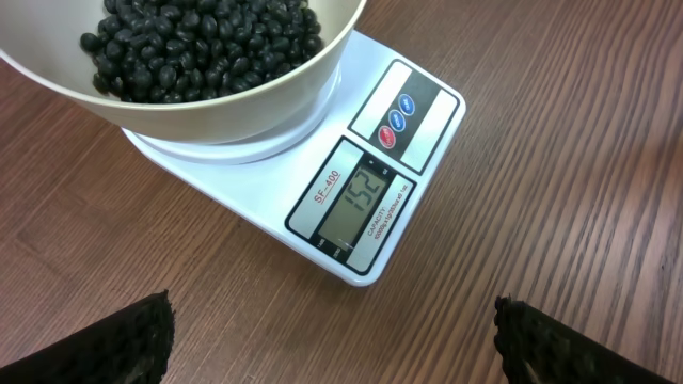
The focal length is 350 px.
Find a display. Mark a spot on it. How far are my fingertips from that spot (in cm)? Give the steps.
Where the fingertips would meet: pixel (339, 315), depth ~ 9.5 cm
Display: pixel (343, 224), depth ~ 20.3 cm
Forward = object depth - fingertip depth = 20.3 - 9.5 = 10.8 cm
Right of the fingertips ~ 0.1 cm
Down from the fingertips ~ -1.5 cm
Total distance = sqrt(forward**2 + right**2 + down**2) = sqrt(10.8**2 + 0.1**2 + (-1.5)**2) = 10.9 cm
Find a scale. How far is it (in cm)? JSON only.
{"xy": [326, 179], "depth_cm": 20.8}
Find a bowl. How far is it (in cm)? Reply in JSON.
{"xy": [44, 25], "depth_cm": 16.5}
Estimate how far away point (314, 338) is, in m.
0.200
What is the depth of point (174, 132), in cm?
14.4
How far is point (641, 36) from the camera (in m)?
0.301
